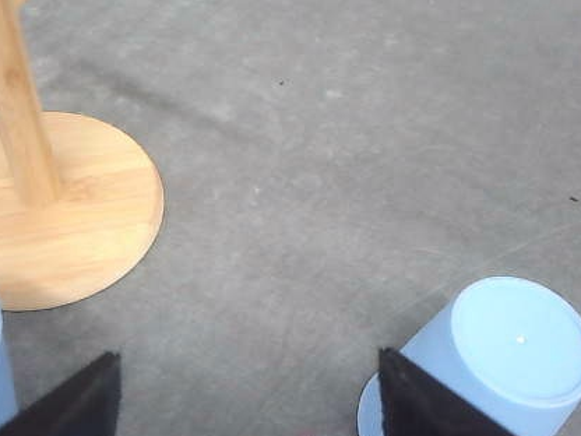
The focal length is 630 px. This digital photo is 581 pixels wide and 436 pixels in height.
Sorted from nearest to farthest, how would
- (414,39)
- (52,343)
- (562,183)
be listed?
(52,343) < (562,183) < (414,39)

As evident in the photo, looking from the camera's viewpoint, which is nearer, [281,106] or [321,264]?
[321,264]

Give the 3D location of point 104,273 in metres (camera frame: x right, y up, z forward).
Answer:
(-0.108, -0.032, 0.360)

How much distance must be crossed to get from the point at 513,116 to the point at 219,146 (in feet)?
0.76

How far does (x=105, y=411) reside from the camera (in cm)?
10.9

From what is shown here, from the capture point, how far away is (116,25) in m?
0.51

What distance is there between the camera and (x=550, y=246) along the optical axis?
16.89 inches

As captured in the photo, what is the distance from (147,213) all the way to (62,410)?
11.68 inches

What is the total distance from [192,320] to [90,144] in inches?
5.59

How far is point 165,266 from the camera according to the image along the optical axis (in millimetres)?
378

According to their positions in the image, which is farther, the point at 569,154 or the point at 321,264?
the point at 569,154

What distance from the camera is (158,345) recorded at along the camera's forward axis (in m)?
0.35

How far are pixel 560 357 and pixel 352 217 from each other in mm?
188

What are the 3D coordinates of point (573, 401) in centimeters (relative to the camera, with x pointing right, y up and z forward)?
(10.5, -6.8, 24.4)

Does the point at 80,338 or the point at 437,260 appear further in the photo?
the point at 437,260

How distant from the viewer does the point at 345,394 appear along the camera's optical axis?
34.5cm

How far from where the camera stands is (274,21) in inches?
21.43

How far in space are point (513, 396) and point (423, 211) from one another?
0.21 m

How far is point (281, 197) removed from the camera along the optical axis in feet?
1.39

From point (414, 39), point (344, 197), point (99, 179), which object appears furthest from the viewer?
point (414, 39)

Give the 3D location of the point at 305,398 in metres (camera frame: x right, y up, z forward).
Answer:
(0.008, -0.097, 0.340)

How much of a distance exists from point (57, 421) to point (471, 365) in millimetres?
188

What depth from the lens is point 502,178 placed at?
0.46 meters
